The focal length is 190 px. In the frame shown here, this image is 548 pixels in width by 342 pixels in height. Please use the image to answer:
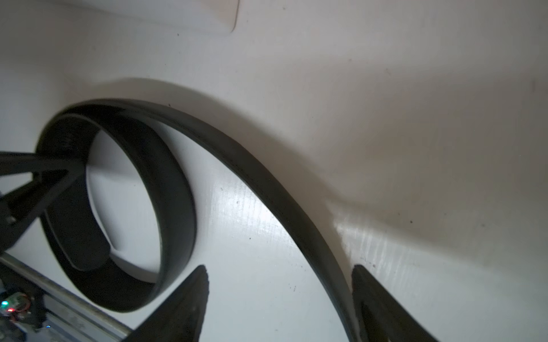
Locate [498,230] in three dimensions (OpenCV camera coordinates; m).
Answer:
(0.130, 0.034, 0.112)

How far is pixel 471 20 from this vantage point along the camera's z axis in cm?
9.9

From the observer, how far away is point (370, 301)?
0.250ft

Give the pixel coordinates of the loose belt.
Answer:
(284,201)

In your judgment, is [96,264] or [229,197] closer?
[229,197]

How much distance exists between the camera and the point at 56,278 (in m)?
0.266

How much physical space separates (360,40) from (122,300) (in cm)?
29.2

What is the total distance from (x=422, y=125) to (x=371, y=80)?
3.9cm

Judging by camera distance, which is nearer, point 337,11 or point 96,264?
point 337,11

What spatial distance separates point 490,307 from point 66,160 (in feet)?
1.140

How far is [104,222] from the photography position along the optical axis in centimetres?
20.6

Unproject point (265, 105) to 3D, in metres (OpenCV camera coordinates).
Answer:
(-0.007, -0.042, 0.135)

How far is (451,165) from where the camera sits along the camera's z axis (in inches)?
4.42

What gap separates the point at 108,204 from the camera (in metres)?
0.200

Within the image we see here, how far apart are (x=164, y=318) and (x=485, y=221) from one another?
0.168 meters

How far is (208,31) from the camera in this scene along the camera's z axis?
0.137 meters

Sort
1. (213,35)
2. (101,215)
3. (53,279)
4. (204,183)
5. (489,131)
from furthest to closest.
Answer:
1. (53,279)
2. (101,215)
3. (204,183)
4. (213,35)
5. (489,131)

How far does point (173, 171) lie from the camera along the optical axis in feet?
0.516
